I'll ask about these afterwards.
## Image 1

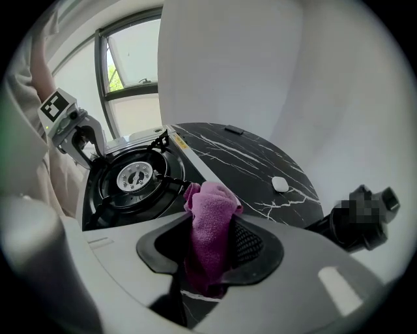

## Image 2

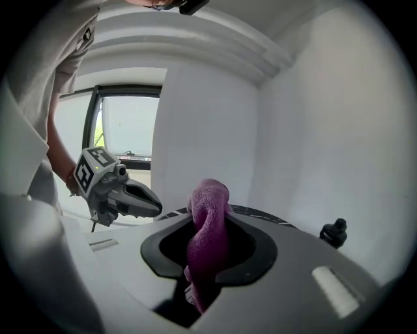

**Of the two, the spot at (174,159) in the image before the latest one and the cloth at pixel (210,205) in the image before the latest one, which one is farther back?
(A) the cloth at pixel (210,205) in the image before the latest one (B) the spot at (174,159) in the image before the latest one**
B

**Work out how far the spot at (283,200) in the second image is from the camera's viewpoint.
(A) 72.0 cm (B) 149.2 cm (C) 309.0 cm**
A

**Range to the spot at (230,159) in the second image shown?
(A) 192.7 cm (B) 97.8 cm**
B

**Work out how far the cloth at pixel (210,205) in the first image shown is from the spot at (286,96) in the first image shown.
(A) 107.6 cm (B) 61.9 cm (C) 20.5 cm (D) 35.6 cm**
A

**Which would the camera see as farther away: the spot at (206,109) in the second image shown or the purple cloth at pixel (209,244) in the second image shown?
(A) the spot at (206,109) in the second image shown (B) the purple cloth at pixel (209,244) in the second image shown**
A

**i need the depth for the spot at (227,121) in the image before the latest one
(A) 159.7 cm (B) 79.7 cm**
B

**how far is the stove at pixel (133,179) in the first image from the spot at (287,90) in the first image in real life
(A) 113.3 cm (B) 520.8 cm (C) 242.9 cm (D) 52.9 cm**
A

